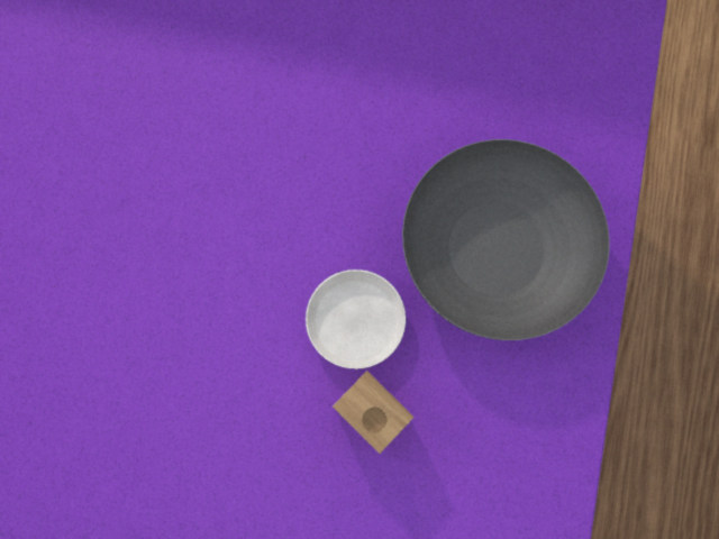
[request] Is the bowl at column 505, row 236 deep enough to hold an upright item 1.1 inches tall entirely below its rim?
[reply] Yes
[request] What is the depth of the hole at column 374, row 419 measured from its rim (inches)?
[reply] ~0.4 inches
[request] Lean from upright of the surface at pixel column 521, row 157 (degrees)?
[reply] ~37°
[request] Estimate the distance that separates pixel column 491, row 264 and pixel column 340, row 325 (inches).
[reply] ~6.7 inches
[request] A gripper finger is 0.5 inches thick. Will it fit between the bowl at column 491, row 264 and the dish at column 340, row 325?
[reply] Yes
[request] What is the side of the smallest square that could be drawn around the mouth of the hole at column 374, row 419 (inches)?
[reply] ~0.9 inches
